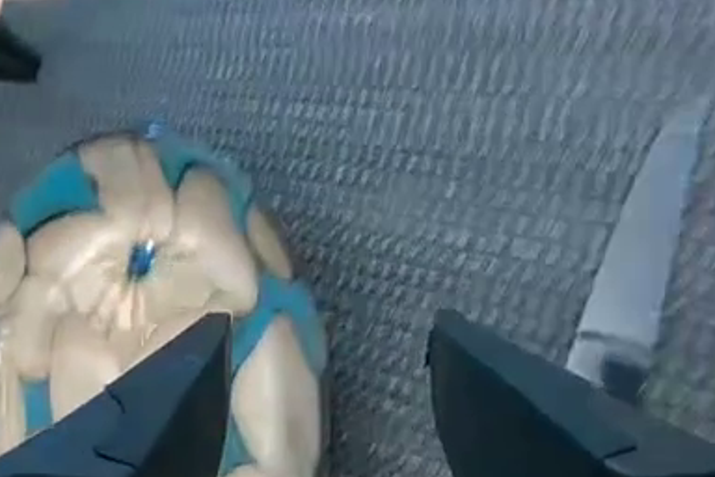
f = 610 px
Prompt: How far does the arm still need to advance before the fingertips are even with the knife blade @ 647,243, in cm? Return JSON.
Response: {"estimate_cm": 6.0}

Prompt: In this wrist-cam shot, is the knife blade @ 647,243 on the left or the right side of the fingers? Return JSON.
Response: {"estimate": "right"}

